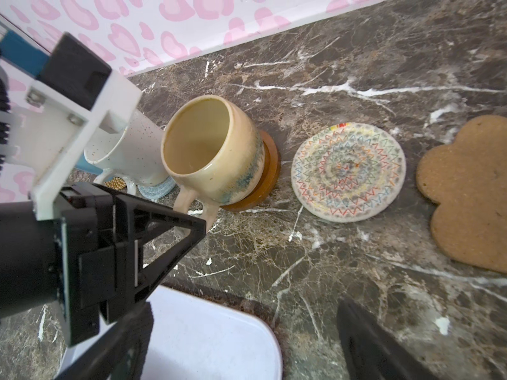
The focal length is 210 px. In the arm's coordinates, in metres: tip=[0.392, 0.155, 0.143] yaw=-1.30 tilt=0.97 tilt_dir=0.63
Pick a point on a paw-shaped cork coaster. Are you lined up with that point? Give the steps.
Paw-shaped cork coaster: at (484, 176)
Where the gripper would land if lowered straight down: (303, 300)
Error right in the image ≈ 0.155 m
Error up in the image ≈ 0.086 m
Image right, in the arm's axes = (cos(yaw), sin(yaw)) = (cos(-1.30), sin(-1.30)) = (0.267, -0.964)
Image up, in the arm's axes = (-sin(yaw), cos(yaw)) = (0.964, 0.267)
Move = error right × image right + error up × image up = 0.155 × (0.267, -0.964) + 0.086 × (0.964, 0.267) = (0.124, -0.126) m
New position = tip + move = (0.392, 0.155) + (0.124, -0.126) = (0.516, 0.029) m
Distance to move = √(0.124² + (-0.126)²) = 0.177 m
Lined up (within 0.02 m)? 0.177 ≥ 0.02, so no
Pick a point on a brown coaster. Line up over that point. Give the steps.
Brown coaster: at (271, 172)
Where the gripper would land if lowered straight down: (303, 300)
Error right in the image ≈ -0.020 m
Error up in the image ≈ 0.128 m
Image right, in the arm's axes = (cos(yaw), sin(yaw)) = (cos(-1.30), sin(-1.30)) = (0.267, -0.964)
Image up, in the arm's axes = (-sin(yaw), cos(yaw)) = (0.964, 0.267)
Move = error right × image right + error up × image up = -0.020 × (0.267, -0.964) + 0.128 × (0.964, 0.267) = (0.118, 0.053) m
New position = tip + move = (0.392, 0.155) + (0.118, 0.053) = (0.510, 0.208) m
Distance to move = √(0.118² + 0.053²) = 0.129 m
Lined up already (within 0.02 m)? 0.129 ≥ 0.02, so no
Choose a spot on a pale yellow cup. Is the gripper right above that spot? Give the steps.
Pale yellow cup: at (211, 133)
Where the gripper would land if lowered straight down: (303, 300)
Error right in the image ≈ -0.074 m
Error up in the image ≈ 0.167 m
Image right, in the arm's axes = (cos(yaw), sin(yaw)) = (cos(-1.30), sin(-1.30)) = (0.267, -0.964)
Image up, in the arm's axes = (-sin(yaw), cos(yaw)) = (0.964, 0.267)
Move = error right × image right + error up × image up = -0.074 × (0.267, -0.964) + 0.167 × (0.964, 0.267) = (0.141, 0.116) m
New position = tip + move = (0.392, 0.155) + (0.141, 0.116) = (0.533, 0.271) m
Distance to move = √(0.141² + 0.116²) = 0.183 m
Lined up (within 0.02 m)? 0.183 ≥ 0.02, so no
